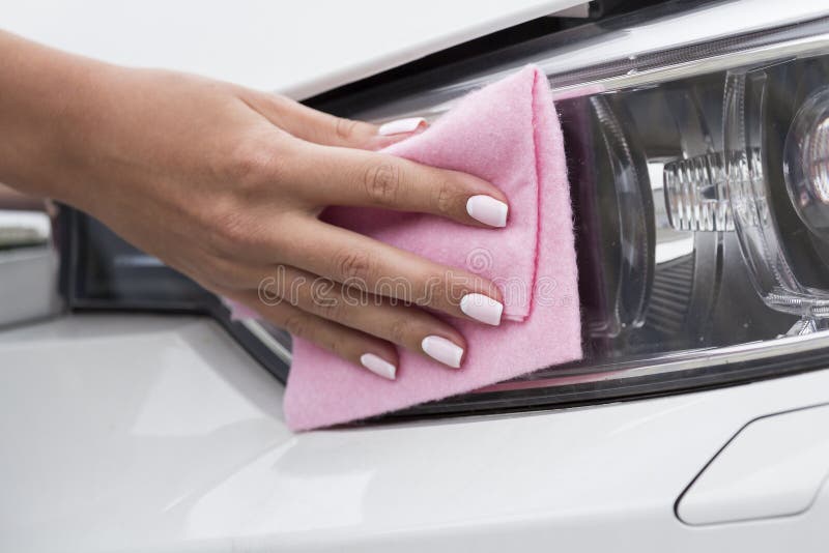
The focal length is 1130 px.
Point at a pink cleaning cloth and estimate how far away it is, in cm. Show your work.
Position in the image: (502, 256)
Edges: (374, 414), (548, 85)
Apparent size = sqrt((548 - 374)^2 + (414 - 85)^2) = 372 px
Physical size: about 13.5 cm
Distance = focal length * physical size / apparent size = 1130 * 13.5 / 372 = 41.0 cm
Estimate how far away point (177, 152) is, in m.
0.45
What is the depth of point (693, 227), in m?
0.41
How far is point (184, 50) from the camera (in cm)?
48.4
